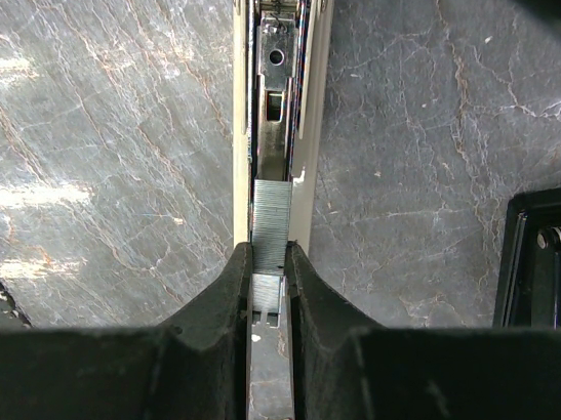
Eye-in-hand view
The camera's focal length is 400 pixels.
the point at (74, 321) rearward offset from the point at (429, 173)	9.0 centimeters.
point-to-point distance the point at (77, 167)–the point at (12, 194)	4.3 centimeters.
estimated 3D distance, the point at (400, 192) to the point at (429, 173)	1.4 centimeters.
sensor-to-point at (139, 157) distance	17.5 centimeters.
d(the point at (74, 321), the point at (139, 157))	14.5 centimeters.
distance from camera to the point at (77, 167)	18.1 centimeters.
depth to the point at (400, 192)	17.5 centimeters.
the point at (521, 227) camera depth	17.0 centimeters.
